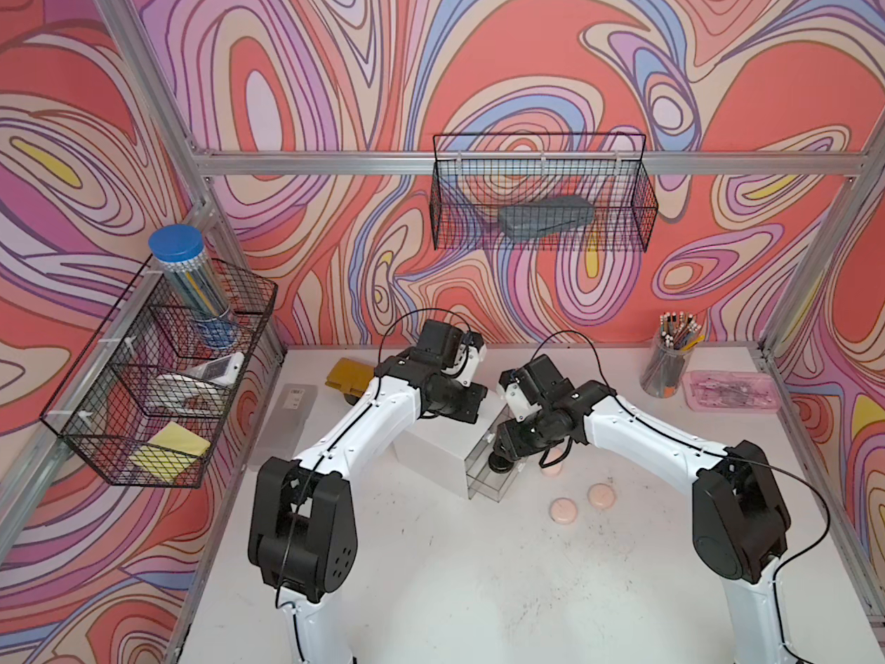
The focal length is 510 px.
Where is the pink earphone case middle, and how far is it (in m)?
(602, 495), 0.956 m
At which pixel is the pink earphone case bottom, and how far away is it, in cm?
(563, 510), 94.2 cm
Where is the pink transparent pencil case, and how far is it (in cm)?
(712, 391), 113.6 cm
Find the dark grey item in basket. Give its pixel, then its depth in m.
(556, 212), 0.895 m
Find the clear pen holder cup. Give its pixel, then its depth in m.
(667, 367), 1.084 m
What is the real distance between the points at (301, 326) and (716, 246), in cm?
94.5
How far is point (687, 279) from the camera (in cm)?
113.7
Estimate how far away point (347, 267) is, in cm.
110.0
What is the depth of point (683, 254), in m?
1.091
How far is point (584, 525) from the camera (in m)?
0.942
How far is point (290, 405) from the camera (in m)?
1.086
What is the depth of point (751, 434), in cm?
109.5
